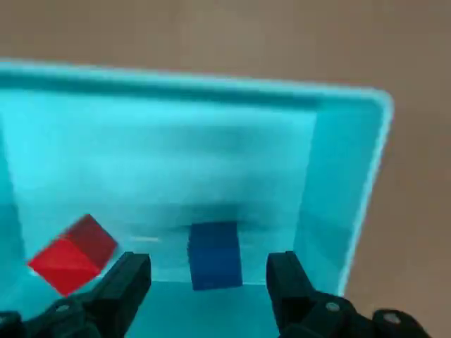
To bring the red block at (77, 256) to the blue block at (213, 246), should the robot move it toward the left or the right side of the image?
right

In the robot's view, is the blue block at (213, 246) narrower than 2 centimetres?
no

